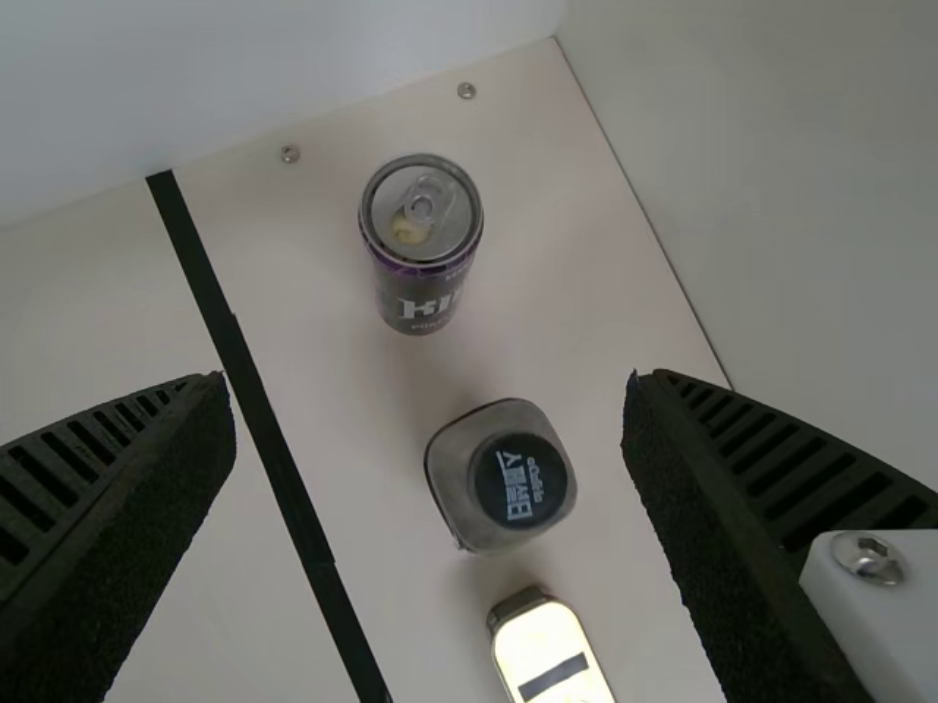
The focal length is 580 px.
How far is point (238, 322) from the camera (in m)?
0.39
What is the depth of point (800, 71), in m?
0.27
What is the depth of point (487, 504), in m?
0.23
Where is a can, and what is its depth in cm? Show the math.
Position in the image: (421, 204)
Edge pixels: (372, 255), (480, 230)
Span in the image = sqrt((480 - 372)^2 + (255 - 230)^2) = 111 px
Real span: about 5.0 cm
Distance = focal length * real span / span in the image = 580 * 5.0 / 111 = 26.1 cm
